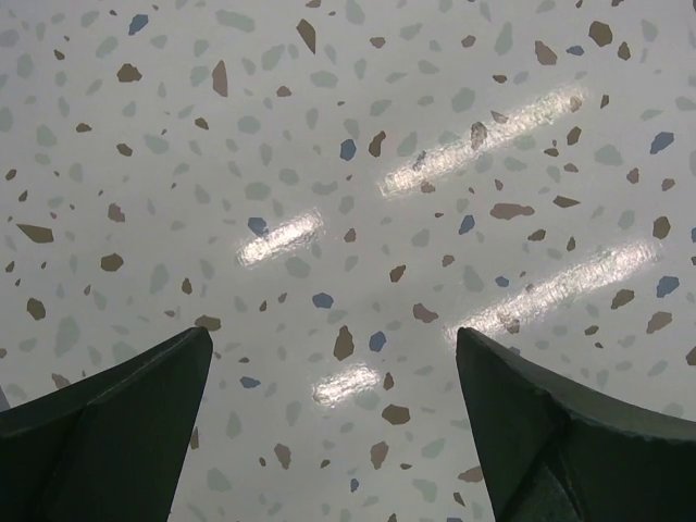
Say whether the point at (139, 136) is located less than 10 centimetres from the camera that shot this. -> no
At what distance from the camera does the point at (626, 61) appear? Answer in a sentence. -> The z-distance from the camera to the point at (626, 61) is 29.8 centimetres.
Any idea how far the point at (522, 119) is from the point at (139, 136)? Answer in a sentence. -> The vector from the point at (522, 119) to the point at (139, 136) has a length of 29.0 centimetres.
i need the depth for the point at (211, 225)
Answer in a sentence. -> The depth of the point at (211, 225) is 32.6 centimetres.
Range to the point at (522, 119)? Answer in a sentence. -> In camera coordinates, the point at (522, 119) has a depth of 30.5 centimetres.
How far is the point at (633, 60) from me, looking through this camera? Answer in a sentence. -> The depth of the point at (633, 60) is 29.7 centimetres.
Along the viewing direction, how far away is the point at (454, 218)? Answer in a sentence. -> The point at (454, 218) is at a depth of 31.2 centimetres.
